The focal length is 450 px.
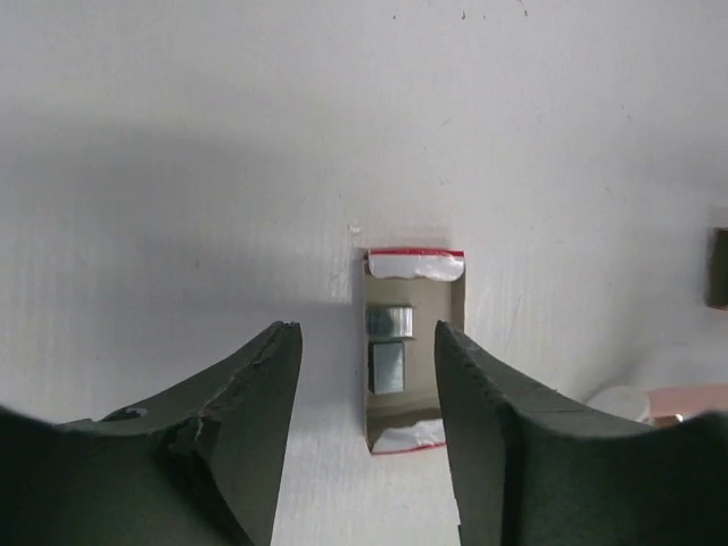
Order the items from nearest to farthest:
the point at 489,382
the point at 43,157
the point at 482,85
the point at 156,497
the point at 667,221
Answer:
the point at 156,497
the point at 489,382
the point at 43,157
the point at 482,85
the point at 667,221

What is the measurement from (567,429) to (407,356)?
11.3 cm

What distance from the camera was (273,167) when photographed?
0.158 metres

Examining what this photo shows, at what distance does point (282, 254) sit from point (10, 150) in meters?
0.089

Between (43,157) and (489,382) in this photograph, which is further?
(43,157)

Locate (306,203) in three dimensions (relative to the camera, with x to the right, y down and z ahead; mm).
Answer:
(-21, -27, 161)

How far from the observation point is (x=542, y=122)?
188mm

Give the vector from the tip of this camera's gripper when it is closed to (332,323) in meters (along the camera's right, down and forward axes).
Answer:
(-0.012, -0.001, 0.016)

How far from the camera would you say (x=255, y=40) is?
15.5 centimetres

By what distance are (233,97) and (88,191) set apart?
5.7 cm

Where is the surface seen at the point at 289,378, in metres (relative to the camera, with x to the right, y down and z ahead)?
(-0.023, 0.031, 0.138)

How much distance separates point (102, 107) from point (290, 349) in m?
0.099

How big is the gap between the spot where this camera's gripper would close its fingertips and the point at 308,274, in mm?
31

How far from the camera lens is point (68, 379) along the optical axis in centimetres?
14.2

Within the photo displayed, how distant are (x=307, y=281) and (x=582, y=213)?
0.411ft

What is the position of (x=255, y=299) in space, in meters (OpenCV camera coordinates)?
(-0.038, 0.008, 0.157)

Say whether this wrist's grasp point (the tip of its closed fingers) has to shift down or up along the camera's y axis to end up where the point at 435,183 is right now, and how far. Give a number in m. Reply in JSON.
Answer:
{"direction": "up", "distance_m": 0.055}

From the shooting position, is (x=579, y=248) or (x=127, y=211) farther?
(x=579, y=248)

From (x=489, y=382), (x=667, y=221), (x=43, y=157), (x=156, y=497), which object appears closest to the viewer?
(x=156, y=497)

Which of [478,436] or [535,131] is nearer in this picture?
[478,436]

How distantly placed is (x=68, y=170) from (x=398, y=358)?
0.426ft

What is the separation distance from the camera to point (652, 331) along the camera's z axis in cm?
20.9

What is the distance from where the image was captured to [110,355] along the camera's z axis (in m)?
0.145

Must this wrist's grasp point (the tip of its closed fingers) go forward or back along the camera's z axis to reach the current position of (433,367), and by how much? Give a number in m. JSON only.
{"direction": "forward", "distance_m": 0.028}

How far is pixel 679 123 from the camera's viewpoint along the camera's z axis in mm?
210

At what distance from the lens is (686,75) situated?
210 mm

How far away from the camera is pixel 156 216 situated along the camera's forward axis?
0.484 ft
